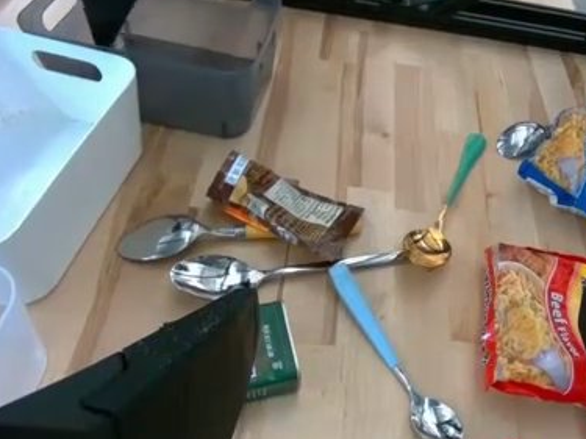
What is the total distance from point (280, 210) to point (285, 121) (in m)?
0.131

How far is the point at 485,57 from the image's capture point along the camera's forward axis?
600 mm

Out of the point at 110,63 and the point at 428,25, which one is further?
the point at 428,25

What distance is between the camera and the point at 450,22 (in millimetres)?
617

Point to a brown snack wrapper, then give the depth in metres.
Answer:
(282,207), 0.425 metres

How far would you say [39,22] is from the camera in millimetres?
470

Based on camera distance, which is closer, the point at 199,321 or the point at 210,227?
the point at 199,321

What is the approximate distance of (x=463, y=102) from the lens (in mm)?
545

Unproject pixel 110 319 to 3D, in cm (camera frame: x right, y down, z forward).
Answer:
(-12.7, 7.1, 38.2)

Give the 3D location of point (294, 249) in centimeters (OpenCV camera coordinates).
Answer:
(0.3, 2.4, 42.0)

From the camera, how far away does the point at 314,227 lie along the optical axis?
415mm

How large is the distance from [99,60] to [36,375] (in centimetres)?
24.5

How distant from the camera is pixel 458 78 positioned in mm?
571

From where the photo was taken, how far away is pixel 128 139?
445 mm

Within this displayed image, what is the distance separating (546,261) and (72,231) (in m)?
0.360

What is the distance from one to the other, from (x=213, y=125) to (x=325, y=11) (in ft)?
0.826

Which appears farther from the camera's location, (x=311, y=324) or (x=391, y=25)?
(x=391, y=25)

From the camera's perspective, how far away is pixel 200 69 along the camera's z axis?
1.482 ft
